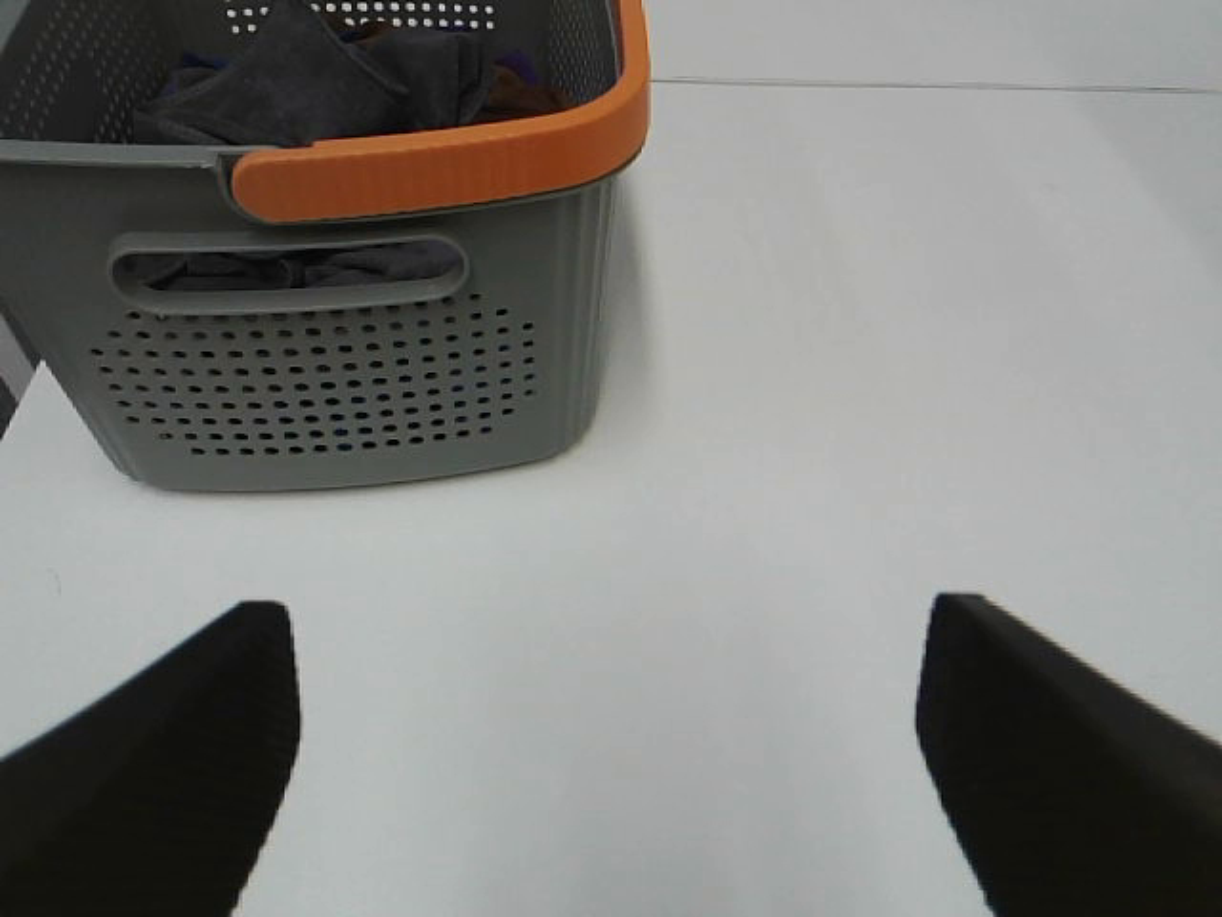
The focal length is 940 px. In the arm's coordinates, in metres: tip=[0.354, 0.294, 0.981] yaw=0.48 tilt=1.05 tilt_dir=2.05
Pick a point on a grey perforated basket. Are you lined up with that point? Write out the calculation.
Grey perforated basket: pixel (464, 371)
Where the gripper would land if lowered straight down: below the picture
Offset right in the picture ≈ -0.054 m
Offset up in the picture ≈ 0.210 m
Picture right, in the arm's axes = (cos(yaw), sin(yaw)) = (cos(0.48), sin(0.48)) = (0.887, 0.462)
Picture up, in the arm's axes = (-sin(yaw), cos(yaw)) = (-0.462, 0.887)
Move = offset right * picture right + offset up * picture up = -0.054 * (0.887, 0.462) + 0.210 * (-0.462, 0.887) = (-0.145, 0.161) m
Target = tip + move = (0.354, 0.294) + (-0.145, 0.161) = (0.209, 0.455) m
Length of the move = sqrt((-0.145)^2 + 0.161^2) = 0.217 m
Lined up (within 0.02 m)? 0.217 >= 0.02, so no
